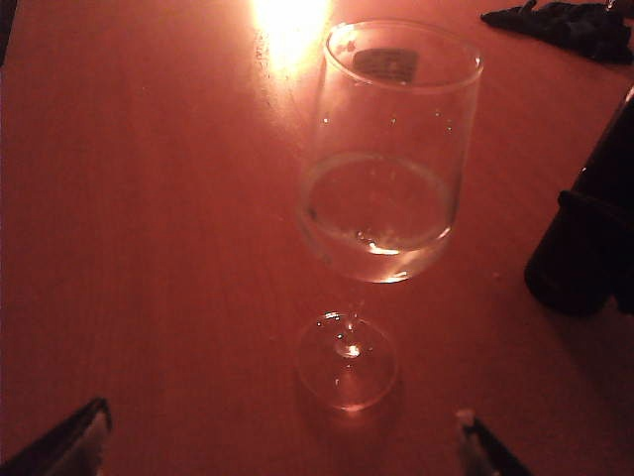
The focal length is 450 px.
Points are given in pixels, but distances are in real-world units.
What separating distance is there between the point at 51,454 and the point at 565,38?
835mm

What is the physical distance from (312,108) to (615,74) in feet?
1.506

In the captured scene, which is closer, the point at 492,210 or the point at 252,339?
the point at 252,339

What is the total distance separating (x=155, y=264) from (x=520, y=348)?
29.8 cm

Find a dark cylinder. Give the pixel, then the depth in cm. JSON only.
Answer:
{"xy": [589, 233], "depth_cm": 30.7}

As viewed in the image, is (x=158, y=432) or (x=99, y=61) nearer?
(x=158, y=432)

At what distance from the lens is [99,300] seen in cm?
35.0

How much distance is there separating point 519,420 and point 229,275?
0.784ft

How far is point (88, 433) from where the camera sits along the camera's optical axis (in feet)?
0.291

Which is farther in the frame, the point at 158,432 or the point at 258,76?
the point at 258,76

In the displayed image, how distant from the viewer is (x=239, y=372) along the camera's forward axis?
0.316 meters

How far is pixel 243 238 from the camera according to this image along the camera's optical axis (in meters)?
0.402

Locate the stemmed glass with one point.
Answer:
[381, 189]

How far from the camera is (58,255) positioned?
379 millimetres

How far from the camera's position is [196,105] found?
54.6 centimetres

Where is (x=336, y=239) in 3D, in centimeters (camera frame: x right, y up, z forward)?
(0.5, 0.0, 19.7)

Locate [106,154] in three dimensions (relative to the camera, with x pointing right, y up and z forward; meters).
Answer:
(-0.229, 0.089, 0.474)

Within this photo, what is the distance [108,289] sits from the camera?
0.358 meters

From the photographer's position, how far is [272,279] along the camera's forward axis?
372 mm
